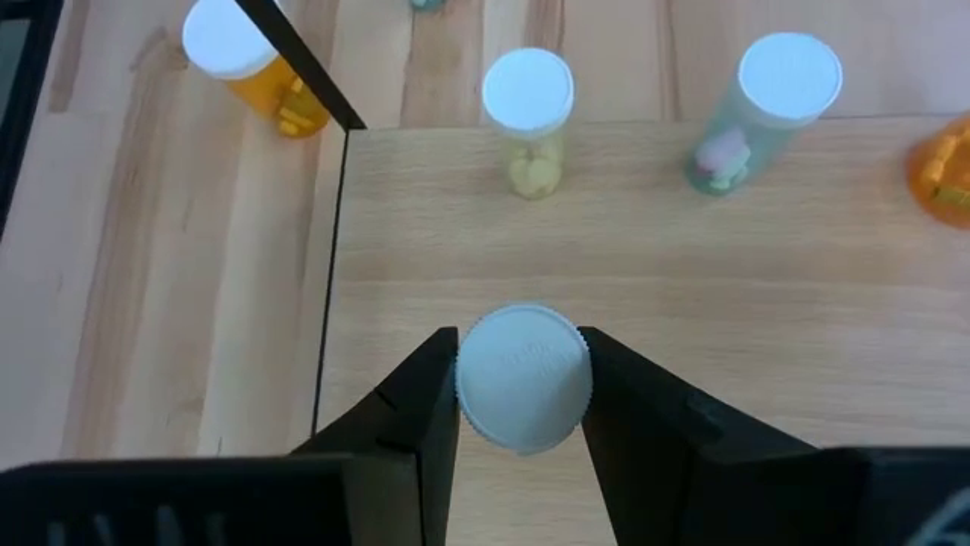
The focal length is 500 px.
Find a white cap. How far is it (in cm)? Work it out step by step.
Pixel: (523, 376)
Edge pixels: (524, 304), (524, 454)
Apparent size = 454 - 304 = 150 px
True size ≈ 2.7 cm
Distance from the camera = focal length * true size / apparent size = 500 * 2.7 / 150 = 9.0 cm
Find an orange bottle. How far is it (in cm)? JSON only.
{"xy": [937, 164], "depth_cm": 17.2}
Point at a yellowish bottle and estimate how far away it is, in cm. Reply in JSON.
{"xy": [231, 52], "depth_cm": 20.9}
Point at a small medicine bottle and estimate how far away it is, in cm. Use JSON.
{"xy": [526, 88], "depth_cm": 13.9}
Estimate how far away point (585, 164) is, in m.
0.197
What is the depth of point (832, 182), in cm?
18.3
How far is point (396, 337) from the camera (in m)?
0.192
